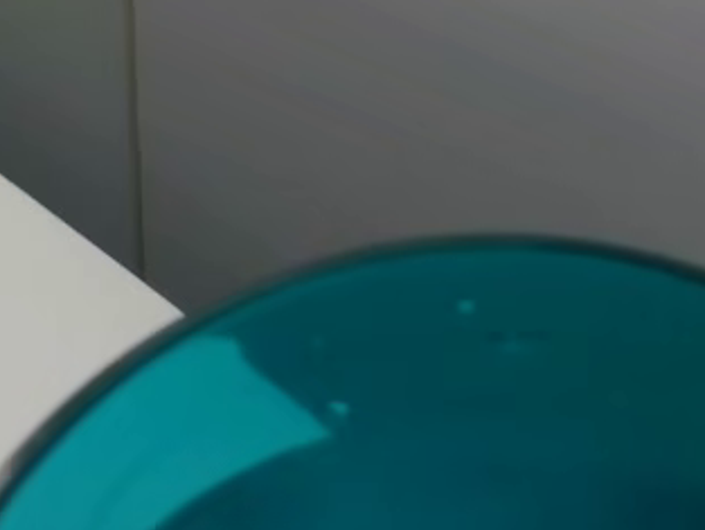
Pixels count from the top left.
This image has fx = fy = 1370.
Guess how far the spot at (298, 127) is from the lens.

0.467 m

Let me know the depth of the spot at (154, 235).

0.561 m

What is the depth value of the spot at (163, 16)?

0.480 m

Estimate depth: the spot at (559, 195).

0.405 m

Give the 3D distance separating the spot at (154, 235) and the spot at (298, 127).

0.118 m

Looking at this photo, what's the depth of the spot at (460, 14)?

0.393 m

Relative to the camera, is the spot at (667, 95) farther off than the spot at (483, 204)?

No

